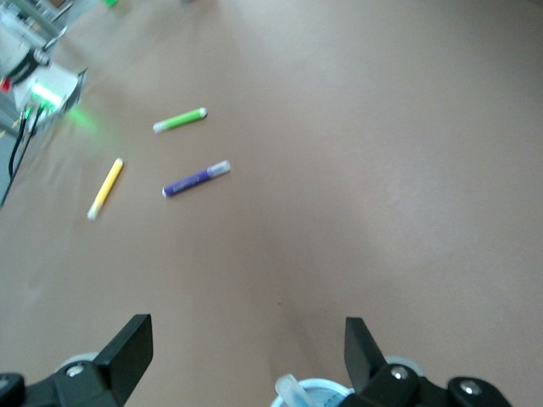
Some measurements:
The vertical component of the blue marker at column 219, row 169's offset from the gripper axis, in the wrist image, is seven centimetres up.
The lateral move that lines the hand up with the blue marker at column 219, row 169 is seven centimetres to the left.
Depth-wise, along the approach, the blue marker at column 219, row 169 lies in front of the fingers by thirty-seven centimetres.
